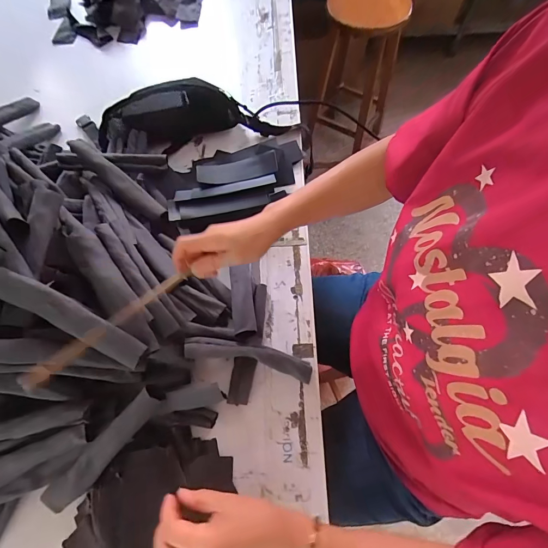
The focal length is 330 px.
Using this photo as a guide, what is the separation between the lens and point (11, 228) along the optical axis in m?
0.416

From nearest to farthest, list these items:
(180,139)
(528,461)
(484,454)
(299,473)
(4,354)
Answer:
(528,461) → (484,454) → (4,354) → (299,473) → (180,139)

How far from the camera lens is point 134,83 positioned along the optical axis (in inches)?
43.24

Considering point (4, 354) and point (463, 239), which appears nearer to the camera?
point (463, 239)

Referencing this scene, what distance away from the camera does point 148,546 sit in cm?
38.5

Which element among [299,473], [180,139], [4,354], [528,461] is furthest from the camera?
[180,139]

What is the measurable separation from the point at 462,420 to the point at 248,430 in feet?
0.984

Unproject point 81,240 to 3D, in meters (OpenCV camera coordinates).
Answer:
(-0.253, -0.044, 0.438)

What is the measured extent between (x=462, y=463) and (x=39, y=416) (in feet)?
1.542

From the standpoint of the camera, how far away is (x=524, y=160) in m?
0.234

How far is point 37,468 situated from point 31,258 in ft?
0.878

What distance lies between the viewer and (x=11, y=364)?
0.380 metres

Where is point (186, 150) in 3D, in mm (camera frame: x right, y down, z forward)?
(-184, -259, 698)

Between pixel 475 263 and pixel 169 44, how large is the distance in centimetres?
99.2

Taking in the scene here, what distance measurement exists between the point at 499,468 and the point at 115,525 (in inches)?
16.15

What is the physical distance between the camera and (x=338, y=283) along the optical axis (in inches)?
25.13

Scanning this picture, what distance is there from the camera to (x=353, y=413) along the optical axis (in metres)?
0.595

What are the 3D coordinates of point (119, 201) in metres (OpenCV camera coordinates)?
(-0.254, -0.118, 0.546)

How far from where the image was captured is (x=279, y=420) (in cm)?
47.5

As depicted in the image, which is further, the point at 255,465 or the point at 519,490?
the point at 255,465

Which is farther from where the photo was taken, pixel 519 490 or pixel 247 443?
pixel 247 443

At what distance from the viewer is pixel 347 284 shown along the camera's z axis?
24.83 inches

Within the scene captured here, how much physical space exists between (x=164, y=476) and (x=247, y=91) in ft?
2.732
